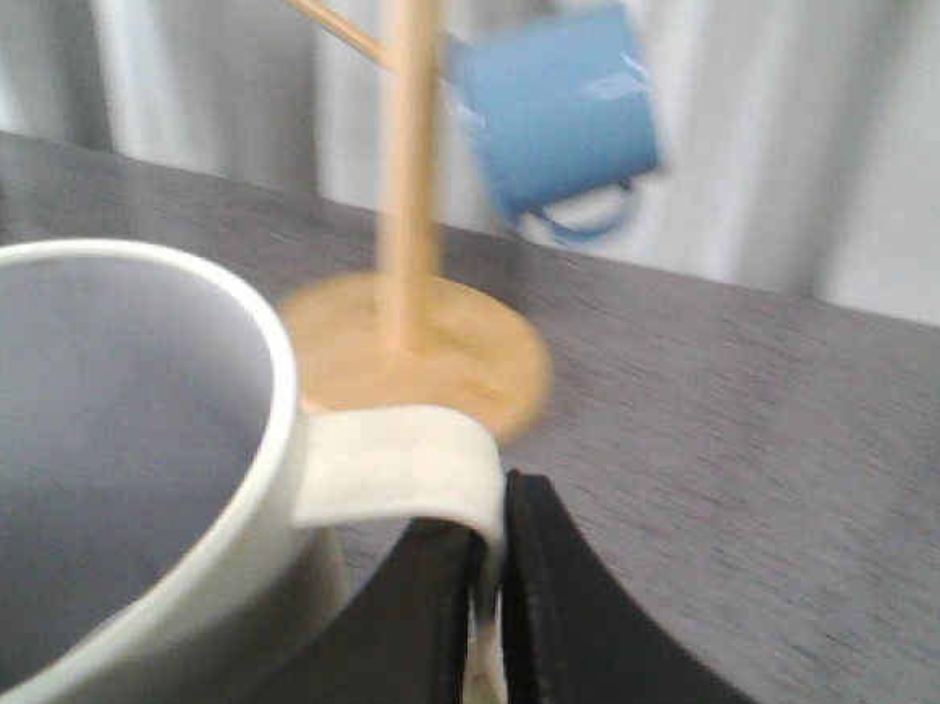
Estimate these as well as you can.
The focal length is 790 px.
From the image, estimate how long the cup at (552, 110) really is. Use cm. 9.1
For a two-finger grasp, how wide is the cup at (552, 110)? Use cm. 6.4
